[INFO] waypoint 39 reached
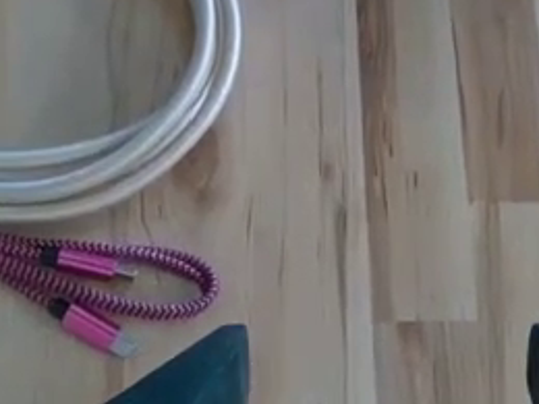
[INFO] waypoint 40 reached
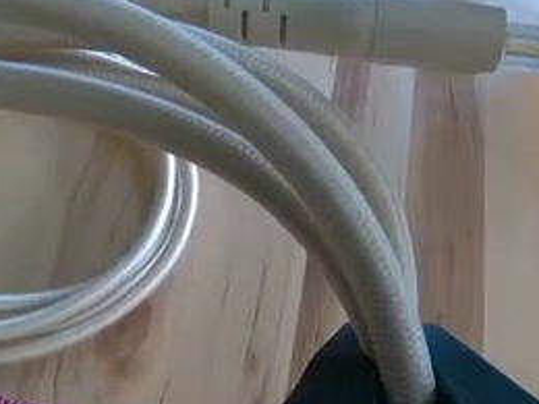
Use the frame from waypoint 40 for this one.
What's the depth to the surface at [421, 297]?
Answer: 30.3 cm
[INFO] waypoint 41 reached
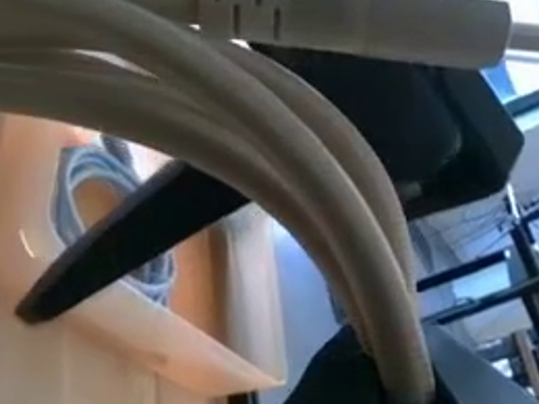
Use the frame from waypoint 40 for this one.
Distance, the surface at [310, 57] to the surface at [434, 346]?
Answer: 28.0 cm
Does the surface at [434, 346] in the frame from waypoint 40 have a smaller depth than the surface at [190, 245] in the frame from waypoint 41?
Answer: yes
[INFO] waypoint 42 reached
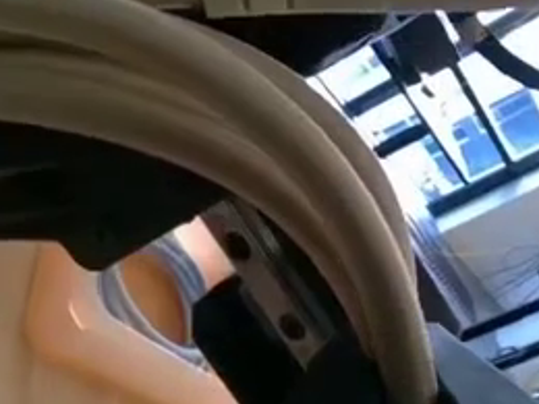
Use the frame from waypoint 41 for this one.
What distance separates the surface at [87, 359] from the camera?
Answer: 45.3 cm
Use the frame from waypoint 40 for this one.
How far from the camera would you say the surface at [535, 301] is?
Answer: 31.9 cm
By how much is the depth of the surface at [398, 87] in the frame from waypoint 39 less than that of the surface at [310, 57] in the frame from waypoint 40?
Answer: 7.1 cm
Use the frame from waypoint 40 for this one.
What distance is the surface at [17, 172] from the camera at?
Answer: 27.9 cm
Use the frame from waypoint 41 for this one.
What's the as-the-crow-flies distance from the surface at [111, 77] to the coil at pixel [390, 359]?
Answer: 5.0 cm
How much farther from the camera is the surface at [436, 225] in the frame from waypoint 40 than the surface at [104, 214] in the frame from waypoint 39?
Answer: 7.8 cm
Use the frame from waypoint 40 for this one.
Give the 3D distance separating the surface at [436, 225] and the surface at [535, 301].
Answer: 6.3 cm
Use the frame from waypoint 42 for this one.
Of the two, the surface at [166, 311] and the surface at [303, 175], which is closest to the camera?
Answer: the surface at [303, 175]
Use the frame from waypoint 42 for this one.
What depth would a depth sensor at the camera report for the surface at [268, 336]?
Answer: 14.7 cm
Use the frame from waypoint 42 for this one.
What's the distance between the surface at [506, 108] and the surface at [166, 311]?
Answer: 433.9 cm
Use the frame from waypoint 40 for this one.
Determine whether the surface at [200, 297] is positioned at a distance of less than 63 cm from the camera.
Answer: yes
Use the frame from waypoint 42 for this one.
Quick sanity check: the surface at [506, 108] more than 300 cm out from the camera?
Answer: yes
